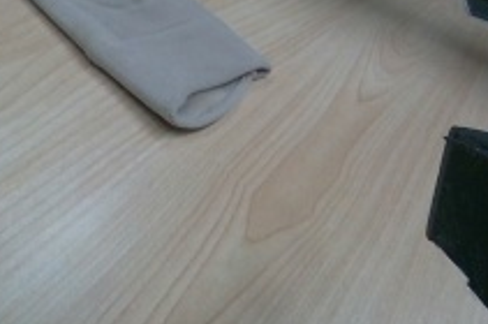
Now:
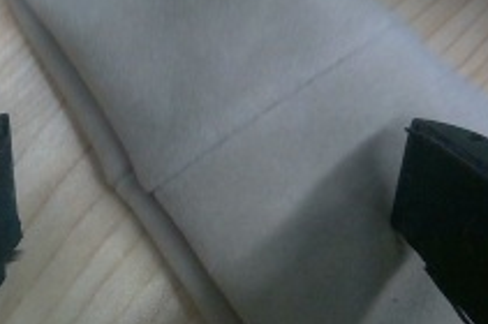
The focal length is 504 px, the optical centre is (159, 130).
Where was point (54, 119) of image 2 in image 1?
[51, 50]
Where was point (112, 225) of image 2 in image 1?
[81, 85]
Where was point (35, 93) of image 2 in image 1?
[42, 41]
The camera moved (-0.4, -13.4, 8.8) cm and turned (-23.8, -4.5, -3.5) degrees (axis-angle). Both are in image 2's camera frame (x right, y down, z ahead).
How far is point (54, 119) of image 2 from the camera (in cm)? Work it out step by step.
In image 1: (51, 50)
Lens distortion: small
Without the rotation = (51, 50) rotated by (23.8, 4.5, 3.5) degrees = (90, -199)
Disparity in y = -199 - 119 = -318 px
Pixels from centre = -199 - 130 = -329 px
Depth = (focal length · move down - pixels from centre · move ahead) / disparity = (504 · (-13.4) - (-329) · 8.8) / (-318) = (-6753.6 - (-2895.2)) / (-318) = -3858.4 / (-318) = 12.1 cm
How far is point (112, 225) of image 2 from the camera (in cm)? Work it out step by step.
In image 1: (81, 85)
Lens distortion: small
Without the rotation = (81, 85) rotated by (23.8, 4.5, 3.5) degrees = (124, -151)
Disparity in y = -151 - 225 = -376 px
Pixels from centre = -151 - 130 = -281 px
Depth = (focal length · move down - pixels from centre · move ahead) / disparity = (504 · (-13.4) - (-281) · 8.8) / (-376) = (-6753.6 - (-2472.8)) / (-376) = -4280.8 / (-376) = 11.4 cm
